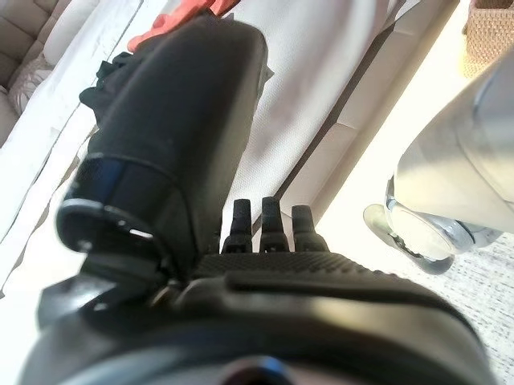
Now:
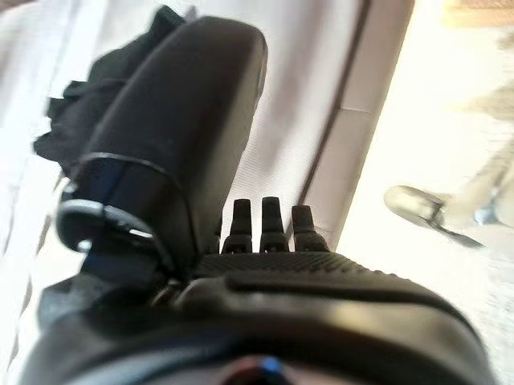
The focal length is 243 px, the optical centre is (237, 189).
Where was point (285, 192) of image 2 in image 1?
[268, 181]
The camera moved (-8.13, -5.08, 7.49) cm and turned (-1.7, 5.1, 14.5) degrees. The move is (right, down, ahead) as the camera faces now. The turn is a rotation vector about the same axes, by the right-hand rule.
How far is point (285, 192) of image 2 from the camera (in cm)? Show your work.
In image 1: (268, 181)
Lens distortion: small
Without the rotation = (268, 181) rotated by (1.7, -5.1, -14.5) degrees = (243, 169)
Parallax in x = 243 - 285 = -42 px
Pixels from centre = 243 - 237 = 6 px
Depth = (focal length * move right - pixels from centre * move ahead) / parallax = (243 * (-8.13) - 6 * 7.49) / (-42) = (-1975.59 - 44.94) / (-42) = -2020.53 / (-42) = 48.1 cm
